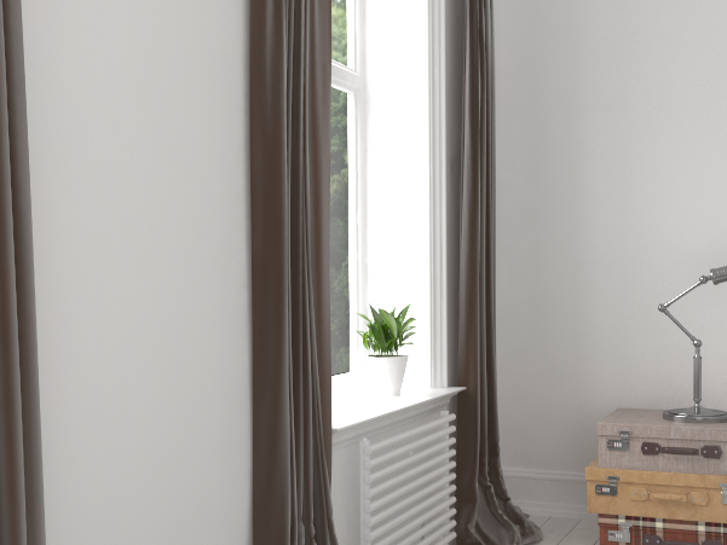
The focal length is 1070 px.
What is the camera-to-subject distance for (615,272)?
4.96 m

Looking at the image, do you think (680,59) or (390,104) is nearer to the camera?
(390,104)

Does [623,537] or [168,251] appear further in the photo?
[623,537]

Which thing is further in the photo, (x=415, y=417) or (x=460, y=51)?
(x=460, y=51)

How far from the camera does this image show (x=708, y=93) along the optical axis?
481 centimetres

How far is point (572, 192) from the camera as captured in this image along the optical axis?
5041 mm

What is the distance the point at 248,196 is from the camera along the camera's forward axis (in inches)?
116

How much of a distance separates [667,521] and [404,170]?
175cm

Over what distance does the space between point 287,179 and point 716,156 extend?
2513 millimetres

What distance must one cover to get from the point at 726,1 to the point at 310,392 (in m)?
2.87

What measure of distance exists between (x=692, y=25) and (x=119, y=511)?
11.7 ft

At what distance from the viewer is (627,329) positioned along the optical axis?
16.2 ft

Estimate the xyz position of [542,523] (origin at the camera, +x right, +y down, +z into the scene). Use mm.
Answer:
(823, 1157, 4900)

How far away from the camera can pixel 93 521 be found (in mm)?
2292

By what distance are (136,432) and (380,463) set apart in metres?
1.26

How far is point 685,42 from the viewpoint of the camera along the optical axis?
4.85m

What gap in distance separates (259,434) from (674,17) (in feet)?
9.89

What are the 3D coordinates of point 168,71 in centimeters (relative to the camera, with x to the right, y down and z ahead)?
(-47, -48, 259)

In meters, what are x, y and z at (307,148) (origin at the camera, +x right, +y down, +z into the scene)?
(-0.16, -0.36, 3.13)

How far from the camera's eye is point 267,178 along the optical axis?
2934 mm

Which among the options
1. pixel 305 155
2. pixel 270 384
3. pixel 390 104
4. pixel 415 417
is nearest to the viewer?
pixel 270 384

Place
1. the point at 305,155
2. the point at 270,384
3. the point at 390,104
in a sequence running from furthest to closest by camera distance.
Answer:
the point at 390,104, the point at 305,155, the point at 270,384

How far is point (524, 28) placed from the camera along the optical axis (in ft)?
16.8
